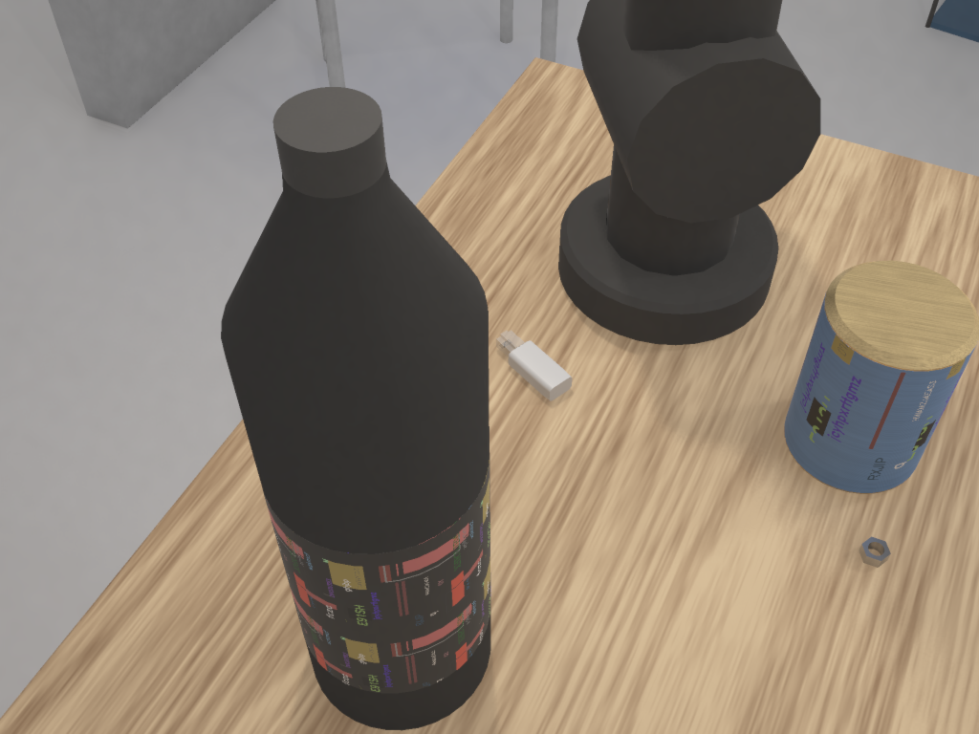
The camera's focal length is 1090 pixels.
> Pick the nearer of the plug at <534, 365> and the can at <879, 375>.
The can is in front.
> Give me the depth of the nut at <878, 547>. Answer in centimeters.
That's 56.7 cm.
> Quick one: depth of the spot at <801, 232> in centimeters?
73.2 cm.
